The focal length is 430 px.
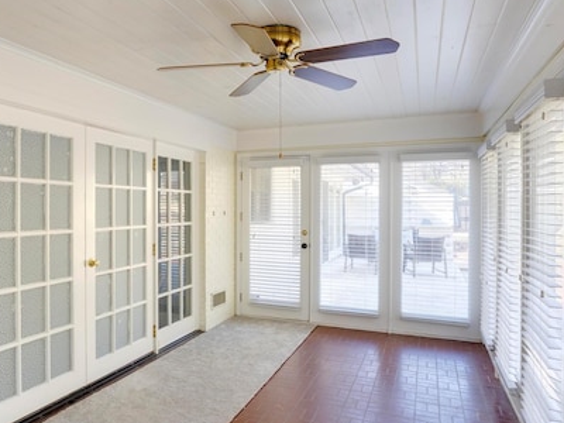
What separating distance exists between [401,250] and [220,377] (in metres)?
2.64

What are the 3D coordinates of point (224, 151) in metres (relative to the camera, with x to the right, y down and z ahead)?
(-0.75, -0.76, 5.43)

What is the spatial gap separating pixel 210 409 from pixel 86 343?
1158 mm

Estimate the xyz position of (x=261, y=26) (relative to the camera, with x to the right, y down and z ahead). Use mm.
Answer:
(-130, -1064, 2495)

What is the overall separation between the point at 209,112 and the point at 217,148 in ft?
2.37

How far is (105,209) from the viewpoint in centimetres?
354

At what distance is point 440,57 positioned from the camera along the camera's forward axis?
3192 millimetres

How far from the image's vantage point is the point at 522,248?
2954mm

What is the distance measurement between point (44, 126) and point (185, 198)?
203 cm

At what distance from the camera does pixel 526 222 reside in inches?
114

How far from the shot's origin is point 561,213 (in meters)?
2.25

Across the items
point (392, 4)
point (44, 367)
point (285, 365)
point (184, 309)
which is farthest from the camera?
point (184, 309)

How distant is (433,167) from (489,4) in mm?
2796

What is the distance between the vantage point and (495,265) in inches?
155

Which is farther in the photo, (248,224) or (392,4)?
(248,224)

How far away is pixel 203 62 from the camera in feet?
9.97

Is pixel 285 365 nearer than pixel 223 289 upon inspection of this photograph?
Yes

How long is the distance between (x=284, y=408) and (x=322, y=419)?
0.98ft

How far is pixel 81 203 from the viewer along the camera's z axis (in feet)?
10.6

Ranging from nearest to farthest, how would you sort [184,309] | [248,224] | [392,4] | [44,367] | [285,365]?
[392,4] < [44,367] < [285,365] < [184,309] < [248,224]

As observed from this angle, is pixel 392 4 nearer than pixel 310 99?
Yes

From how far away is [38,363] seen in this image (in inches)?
112

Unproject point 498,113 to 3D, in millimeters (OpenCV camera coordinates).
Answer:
(1827, -834, 3975)
